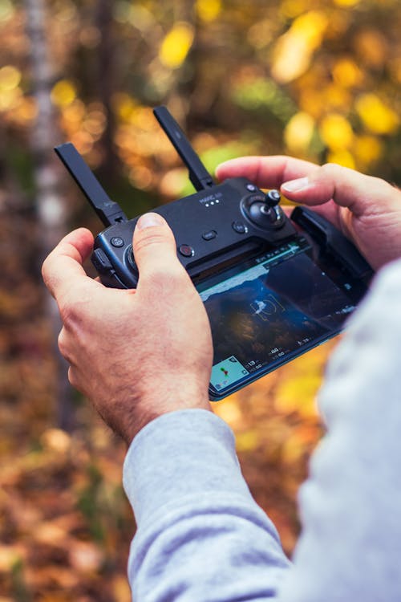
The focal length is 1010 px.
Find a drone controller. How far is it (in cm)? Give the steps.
Pixel: (228, 249)
Edge pixels: (57, 152), (346, 311)
Span in the image = √((346 - 57)² + (311 - 152)²) = 330 px
True span ≈ 20.2 cm
Distance = focal length × true span / span in the image = 1010 × 20.2 / 330 = 61.8 cm
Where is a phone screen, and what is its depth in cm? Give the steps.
Pixel: (273, 312)
Edge pixels: (214, 354), (338, 267)
Span in the image = √((338 - 214)² + (354 - 267)²) = 151 px
True span ≈ 9.0 cm
Distance = focal length × true span / span in the image = 1010 × 9.0 / 151 = 60.2 cm
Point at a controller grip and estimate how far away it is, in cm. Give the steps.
Pixel: (332, 241)
Edge pixels: (295, 207), (370, 274)
Span in the image = √((370 - 295)² + (274 - 207)²) = 101 px
True span ≈ 6.5 cm
Distance = focal length × true span / span in the image = 1010 × 6.5 / 101 = 65.0 cm
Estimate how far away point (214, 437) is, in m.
0.473
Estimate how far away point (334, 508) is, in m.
0.376
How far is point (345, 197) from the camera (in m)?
0.648
